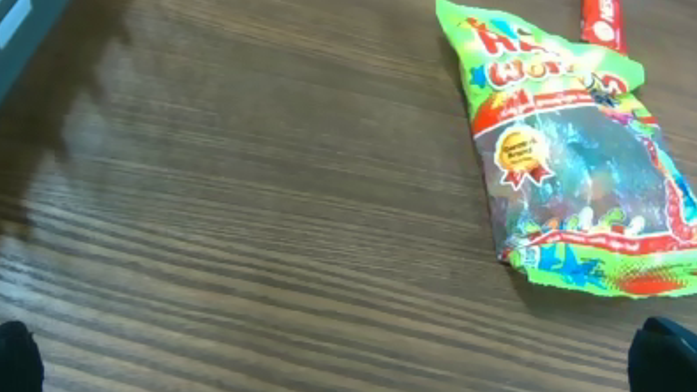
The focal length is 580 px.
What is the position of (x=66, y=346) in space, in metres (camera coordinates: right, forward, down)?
(-0.105, 0.215, 0.056)

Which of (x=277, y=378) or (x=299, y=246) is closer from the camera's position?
(x=277, y=378)

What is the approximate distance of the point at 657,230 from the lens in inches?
10.87

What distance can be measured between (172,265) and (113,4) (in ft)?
0.497

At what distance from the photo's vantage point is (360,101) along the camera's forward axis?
1.003 feet

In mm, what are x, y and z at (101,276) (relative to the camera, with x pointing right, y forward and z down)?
(-99, 230, 32)

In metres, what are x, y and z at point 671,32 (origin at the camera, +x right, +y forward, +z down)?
(0.236, 0.411, -0.119)

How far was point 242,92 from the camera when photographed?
0.947 feet

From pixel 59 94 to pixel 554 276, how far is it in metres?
0.243

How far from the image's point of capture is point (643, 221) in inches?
10.85

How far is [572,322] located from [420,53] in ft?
0.547

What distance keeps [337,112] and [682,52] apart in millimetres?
272

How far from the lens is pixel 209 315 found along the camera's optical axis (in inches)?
9.20

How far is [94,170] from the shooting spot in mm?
249

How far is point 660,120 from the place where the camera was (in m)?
0.361

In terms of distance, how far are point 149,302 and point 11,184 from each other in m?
0.078

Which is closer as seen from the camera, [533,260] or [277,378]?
[277,378]

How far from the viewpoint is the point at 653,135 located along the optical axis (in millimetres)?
305

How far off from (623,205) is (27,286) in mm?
263

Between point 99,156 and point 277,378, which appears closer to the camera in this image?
point 277,378

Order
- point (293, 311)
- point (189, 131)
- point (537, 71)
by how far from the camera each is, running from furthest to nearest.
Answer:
point (537, 71), point (189, 131), point (293, 311)

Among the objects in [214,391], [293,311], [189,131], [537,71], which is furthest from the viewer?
[537,71]

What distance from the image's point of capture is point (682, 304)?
0.296 m
